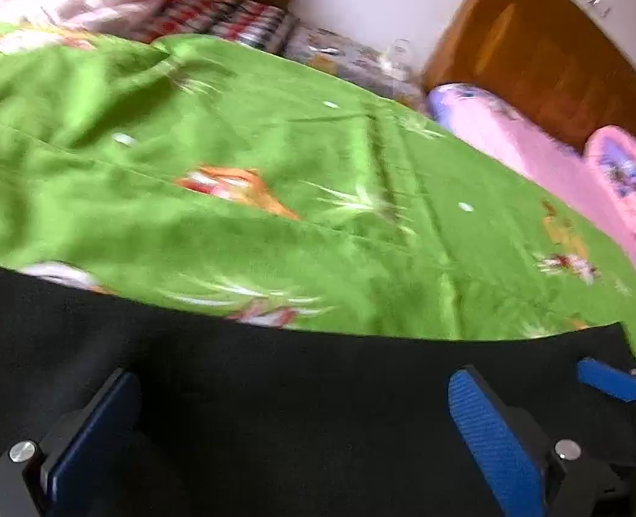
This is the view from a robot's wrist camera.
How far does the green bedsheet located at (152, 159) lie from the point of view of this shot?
203 millimeters from the camera.
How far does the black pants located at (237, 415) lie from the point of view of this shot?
126 millimeters from the camera.
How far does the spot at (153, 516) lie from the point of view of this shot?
93 millimeters from the camera.
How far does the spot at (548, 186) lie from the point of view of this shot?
870 millimeters from the camera.
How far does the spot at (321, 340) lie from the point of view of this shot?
154 millimeters from the camera.
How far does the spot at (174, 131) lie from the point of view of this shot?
228 millimeters from the camera.
